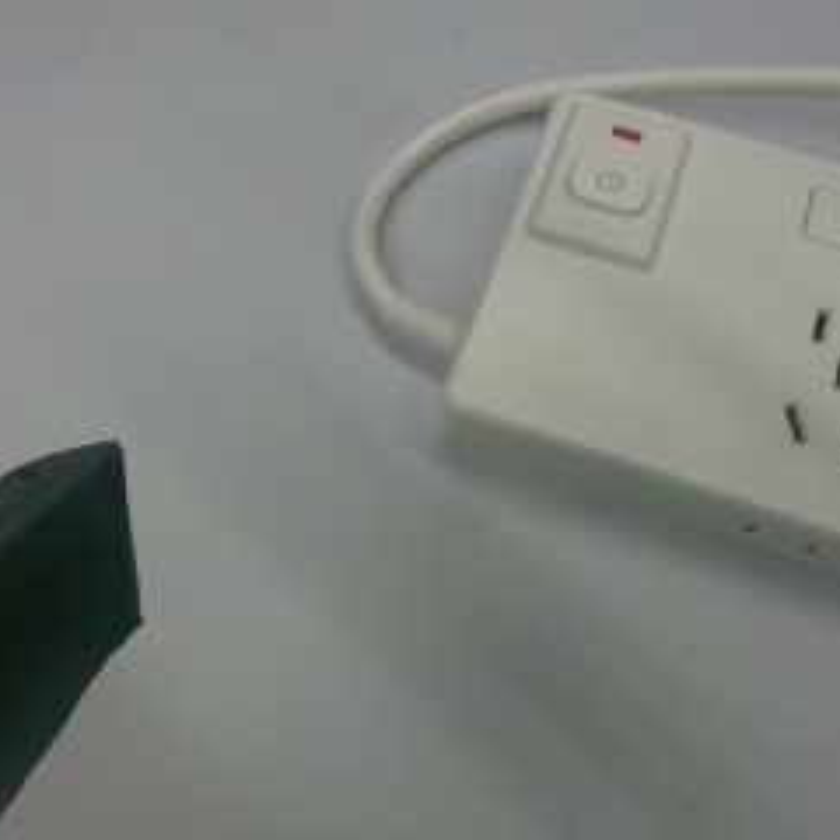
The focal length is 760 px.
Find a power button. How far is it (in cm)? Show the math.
Position in the image: (614, 173)
Edges: (577, 166), (650, 190)
Apparent size = √((650 - 577)² + (190 - 166)²) = 77 px
True size ≈ 1.7 cm
Depth = focal length · true size / apparent size = 760 · 1.7 / 77 = 16.8 cm
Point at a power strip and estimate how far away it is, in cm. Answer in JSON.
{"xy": [761, 309], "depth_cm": 16.2}
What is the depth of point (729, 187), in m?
0.171
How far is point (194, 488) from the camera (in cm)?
18.0
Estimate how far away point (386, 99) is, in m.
0.212
